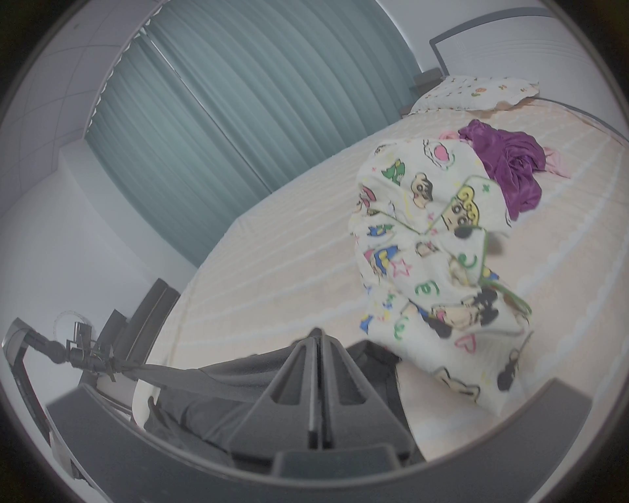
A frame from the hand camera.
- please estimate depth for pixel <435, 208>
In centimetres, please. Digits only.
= 16.5
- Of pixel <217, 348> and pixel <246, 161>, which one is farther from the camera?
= pixel <246, 161>
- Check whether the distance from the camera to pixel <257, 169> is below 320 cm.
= Yes
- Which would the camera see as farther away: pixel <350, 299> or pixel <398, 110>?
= pixel <398, 110>
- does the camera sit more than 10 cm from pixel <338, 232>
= Yes
